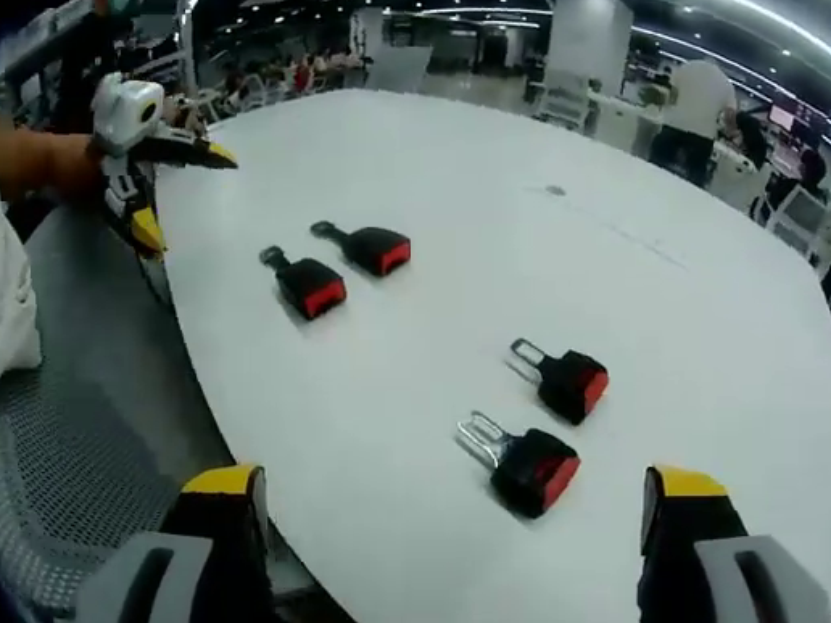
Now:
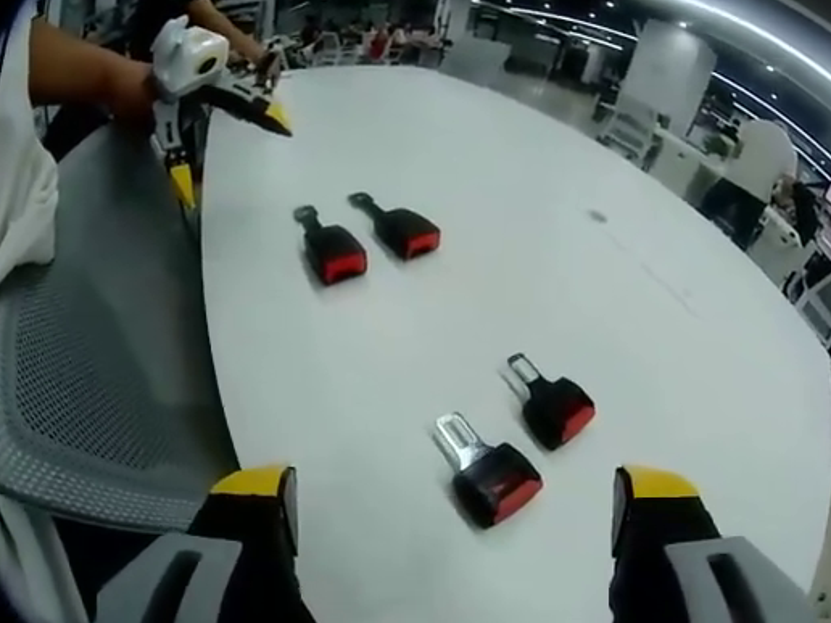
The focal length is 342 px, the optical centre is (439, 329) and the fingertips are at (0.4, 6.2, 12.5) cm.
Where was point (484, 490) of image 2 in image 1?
[525, 481]
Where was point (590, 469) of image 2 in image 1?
[616, 437]
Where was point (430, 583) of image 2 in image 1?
[492, 583]
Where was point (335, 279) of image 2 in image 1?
[317, 311]
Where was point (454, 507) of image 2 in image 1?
[499, 503]
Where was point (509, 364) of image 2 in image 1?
[513, 351]
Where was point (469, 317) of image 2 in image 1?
[460, 317]
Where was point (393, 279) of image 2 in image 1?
[374, 298]
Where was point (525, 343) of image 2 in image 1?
[522, 328]
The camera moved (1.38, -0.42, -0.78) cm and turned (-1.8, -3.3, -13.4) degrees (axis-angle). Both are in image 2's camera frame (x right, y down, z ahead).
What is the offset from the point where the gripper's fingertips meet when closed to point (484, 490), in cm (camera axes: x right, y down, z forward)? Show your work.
Same point in image 1: (525, 481)
Lens distortion: noticeable, but triangulation still works here
With the camera's turn undone = (525, 481) rotated by (1.8, 3.3, 13.4) degrees = (508, 488)
Parallax in x = 508 − 484 = 24 px
Pixels from centre = 508 − 439 = 69 px
Depth = (focal length × move right − pixels from centre × move ahead) / parallax = (342 × 1.38 − 69 × (-0.78)) / 24 = (471.96 − (-53.82)) / 24 = 525.78 / 24 = 21.9 cm
Right of the camera ≈ 3.2 cm
Down from the camera ≈ 11.3 cm
From the fingertips = (right, down, depth) − fingertips = (3.2, 11.3, 21.9) − (0.4, 6.2, 12.5) = (2.8, 5.1, 9.4) cm
If I closed now, would that point be between the fingertips? no
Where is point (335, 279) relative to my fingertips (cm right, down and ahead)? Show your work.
Same point in image 1: (317, 311)
Lens distortion: small
With the camera's turn undone = (317, 311) rotated by (1.8, 3.3, 13.4) degrees = (347, 276)
Parallax in x = 347 − 335 = 12 px
Pixels from centre = 347 − 439 = -92 px
Depth = (focal length × move right − pixels from centre × move ahead) / parallax = (342 × 1.38 − (-92) × (-0.78)) / 12 = (471.96 − 71.76) / 12 = 400.2 / 12 = 33.4 cm
Right of the camera ≈ -10.5 cm
Down from the camera ≈ -5.1 cm
From the fingertips = (right, down, depth) − fingertips = (-10.5, -5.1, 33.4) − (0.4, 6.2, 12.5) = (-10.9, -11.3, 20.9) cm
If I closed now, would that point be between the fingertips? no
